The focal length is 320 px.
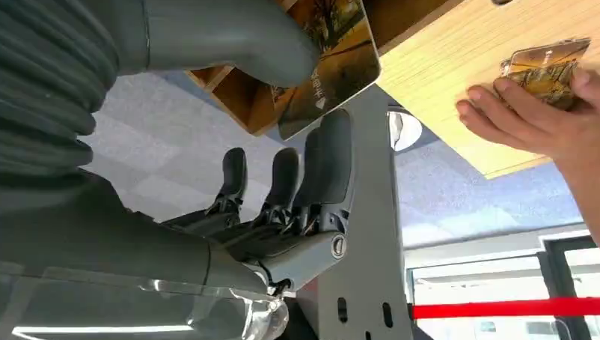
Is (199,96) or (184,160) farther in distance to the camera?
(184,160)

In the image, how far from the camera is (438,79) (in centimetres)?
32.4

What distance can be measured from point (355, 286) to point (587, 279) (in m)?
2.880

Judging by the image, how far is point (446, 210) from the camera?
2.409 m

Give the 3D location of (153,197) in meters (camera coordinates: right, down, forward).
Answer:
(-1.135, 0.212, 2.487)

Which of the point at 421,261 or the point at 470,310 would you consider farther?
the point at 421,261

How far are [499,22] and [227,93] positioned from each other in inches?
9.39

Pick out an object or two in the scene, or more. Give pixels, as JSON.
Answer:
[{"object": "card", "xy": [330, 58]}]

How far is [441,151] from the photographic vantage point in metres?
1.717

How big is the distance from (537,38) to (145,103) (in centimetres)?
158.1

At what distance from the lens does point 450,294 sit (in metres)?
3.308

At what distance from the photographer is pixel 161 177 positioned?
2.179 m

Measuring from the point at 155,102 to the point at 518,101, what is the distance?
1.529 meters

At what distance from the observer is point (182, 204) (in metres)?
2.588

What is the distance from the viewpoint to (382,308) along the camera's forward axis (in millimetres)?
664

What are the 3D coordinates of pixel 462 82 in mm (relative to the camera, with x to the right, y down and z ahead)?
(162, -87, 324)

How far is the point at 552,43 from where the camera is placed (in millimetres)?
279

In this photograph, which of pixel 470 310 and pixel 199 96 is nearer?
pixel 470 310
